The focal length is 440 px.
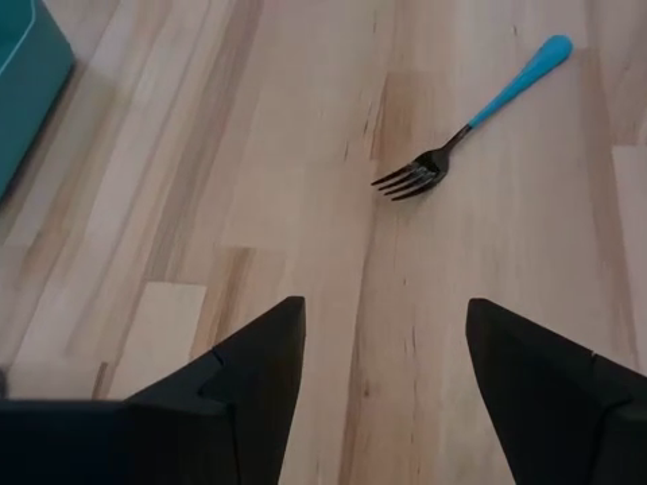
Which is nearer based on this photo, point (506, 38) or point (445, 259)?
point (445, 259)

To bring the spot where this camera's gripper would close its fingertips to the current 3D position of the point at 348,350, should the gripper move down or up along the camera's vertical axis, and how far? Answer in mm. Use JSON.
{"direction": "down", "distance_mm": 37}

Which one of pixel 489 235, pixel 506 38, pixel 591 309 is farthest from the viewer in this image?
pixel 506 38

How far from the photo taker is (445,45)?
30.5 cm

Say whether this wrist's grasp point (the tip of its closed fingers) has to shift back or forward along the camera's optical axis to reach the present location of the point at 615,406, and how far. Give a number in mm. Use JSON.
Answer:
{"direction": "back", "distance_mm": 53}

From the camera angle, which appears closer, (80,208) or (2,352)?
(2,352)

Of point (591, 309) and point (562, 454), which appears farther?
point (591, 309)

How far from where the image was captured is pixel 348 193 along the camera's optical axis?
271mm

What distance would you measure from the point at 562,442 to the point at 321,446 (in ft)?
0.55

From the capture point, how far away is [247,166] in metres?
0.30

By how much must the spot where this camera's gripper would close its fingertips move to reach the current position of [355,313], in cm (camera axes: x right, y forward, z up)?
(0.0, 13.0, -1.9)

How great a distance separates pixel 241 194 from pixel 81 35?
0.25 meters

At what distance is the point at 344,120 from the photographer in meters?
0.30

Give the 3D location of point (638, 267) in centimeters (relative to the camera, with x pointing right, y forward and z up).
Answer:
(16.4, 21.4, -1.3)

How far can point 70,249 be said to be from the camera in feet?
0.98

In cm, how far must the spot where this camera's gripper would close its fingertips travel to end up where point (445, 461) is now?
12.8

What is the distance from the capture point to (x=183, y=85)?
1.129 feet

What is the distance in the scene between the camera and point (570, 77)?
0.27 metres

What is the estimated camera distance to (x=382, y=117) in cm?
29.0

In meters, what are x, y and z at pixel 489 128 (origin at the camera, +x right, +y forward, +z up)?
(0.105, 0.269, 0.072)

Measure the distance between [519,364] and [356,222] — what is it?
188 mm

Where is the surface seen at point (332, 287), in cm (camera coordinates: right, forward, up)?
(0.5, 24.7, -2.5)

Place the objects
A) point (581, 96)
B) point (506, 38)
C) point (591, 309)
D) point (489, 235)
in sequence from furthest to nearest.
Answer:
point (506, 38)
point (581, 96)
point (489, 235)
point (591, 309)

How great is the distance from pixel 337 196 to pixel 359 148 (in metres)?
0.04

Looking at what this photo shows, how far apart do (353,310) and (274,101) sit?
0.17 metres

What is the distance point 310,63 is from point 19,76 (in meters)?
0.21

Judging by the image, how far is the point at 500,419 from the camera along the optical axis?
86 mm
